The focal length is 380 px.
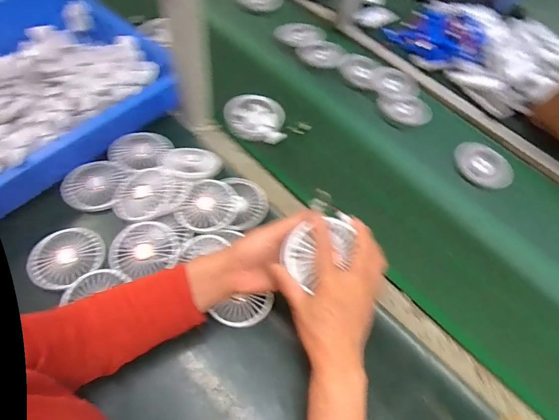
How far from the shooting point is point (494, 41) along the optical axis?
814 millimetres

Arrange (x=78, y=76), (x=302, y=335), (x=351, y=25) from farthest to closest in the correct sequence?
(x=351, y=25) → (x=78, y=76) → (x=302, y=335)

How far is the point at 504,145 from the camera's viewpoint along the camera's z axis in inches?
29.28

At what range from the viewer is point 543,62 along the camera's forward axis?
77.7 cm

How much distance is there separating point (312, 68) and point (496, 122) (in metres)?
0.393

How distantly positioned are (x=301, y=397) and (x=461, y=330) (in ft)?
0.919

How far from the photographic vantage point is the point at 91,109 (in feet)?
1.893

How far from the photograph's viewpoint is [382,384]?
1.530 ft

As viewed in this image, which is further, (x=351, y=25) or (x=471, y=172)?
(x=351, y=25)

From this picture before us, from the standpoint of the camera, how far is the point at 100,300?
426 millimetres

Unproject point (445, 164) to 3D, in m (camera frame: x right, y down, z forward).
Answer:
(0.303, -0.083, 0.699)

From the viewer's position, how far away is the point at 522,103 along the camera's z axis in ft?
2.468

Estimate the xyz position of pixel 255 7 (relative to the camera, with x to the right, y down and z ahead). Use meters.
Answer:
(-0.058, -0.493, 0.937)

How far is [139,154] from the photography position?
0.616 metres

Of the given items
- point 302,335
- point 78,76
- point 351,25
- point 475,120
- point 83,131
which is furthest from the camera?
point 351,25

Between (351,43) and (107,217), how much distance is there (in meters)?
0.640

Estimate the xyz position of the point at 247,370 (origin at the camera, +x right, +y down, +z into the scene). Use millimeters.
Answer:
(-40, 204, 488)

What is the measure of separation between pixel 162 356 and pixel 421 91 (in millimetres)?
678

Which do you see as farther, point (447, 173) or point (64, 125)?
point (447, 173)

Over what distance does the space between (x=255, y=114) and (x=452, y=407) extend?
54.2 centimetres

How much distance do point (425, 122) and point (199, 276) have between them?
541 mm

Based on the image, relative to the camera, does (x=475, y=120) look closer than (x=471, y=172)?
No

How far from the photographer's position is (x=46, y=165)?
0.535 meters
